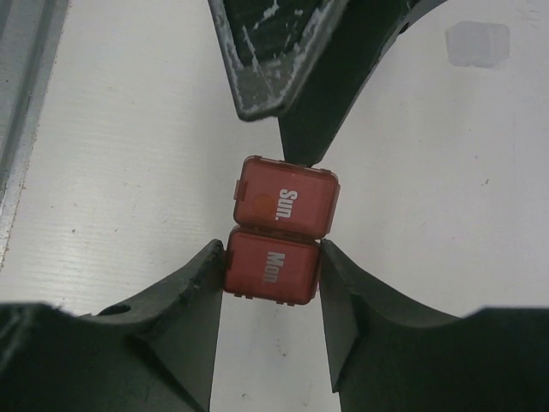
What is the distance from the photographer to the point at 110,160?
10.22 inches

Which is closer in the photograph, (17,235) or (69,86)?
(17,235)

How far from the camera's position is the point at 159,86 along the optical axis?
0.910 ft

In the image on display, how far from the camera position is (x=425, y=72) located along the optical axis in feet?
1.130

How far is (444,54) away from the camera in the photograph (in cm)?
35.4

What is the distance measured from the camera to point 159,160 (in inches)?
10.57

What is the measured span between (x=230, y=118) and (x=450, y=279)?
25.3 centimetres

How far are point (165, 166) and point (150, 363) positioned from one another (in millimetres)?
228

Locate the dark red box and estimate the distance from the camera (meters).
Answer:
[282,230], 0.138 meters

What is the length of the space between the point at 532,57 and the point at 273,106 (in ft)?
1.479

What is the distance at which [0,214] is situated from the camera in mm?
240

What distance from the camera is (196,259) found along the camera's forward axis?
0.118m

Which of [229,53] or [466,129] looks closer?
[229,53]

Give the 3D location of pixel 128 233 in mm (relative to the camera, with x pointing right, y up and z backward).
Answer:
(-113, -20, -255)

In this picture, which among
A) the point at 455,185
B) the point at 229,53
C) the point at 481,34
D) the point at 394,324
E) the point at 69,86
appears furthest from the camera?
the point at 481,34

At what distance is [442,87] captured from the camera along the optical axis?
34.6cm

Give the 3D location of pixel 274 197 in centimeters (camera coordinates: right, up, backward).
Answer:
(-0.1, 0.4, -13.5)

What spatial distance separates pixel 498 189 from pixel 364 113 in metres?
0.165
